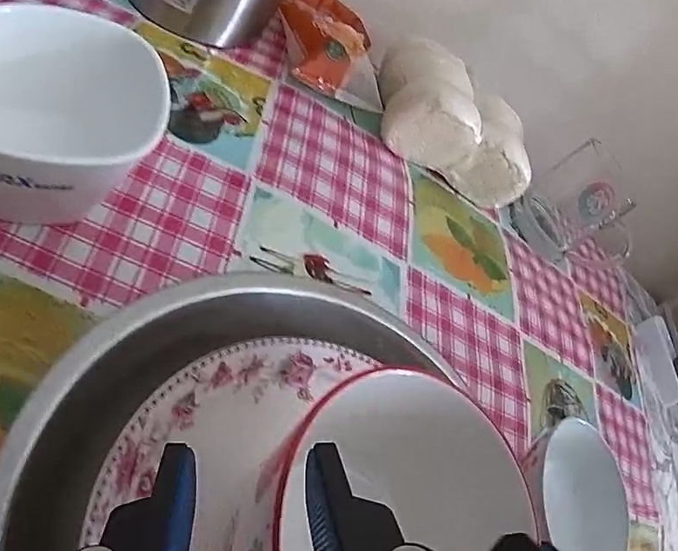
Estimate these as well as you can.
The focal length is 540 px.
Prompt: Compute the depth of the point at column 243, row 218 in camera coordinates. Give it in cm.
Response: 30.2cm

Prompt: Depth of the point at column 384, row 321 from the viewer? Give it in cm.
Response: 23.3cm

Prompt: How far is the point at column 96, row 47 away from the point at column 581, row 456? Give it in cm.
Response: 38.2cm

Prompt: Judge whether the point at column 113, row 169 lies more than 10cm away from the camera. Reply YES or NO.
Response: YES

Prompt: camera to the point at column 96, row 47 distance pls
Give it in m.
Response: 0.235m

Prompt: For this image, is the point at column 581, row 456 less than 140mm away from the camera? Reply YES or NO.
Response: NO

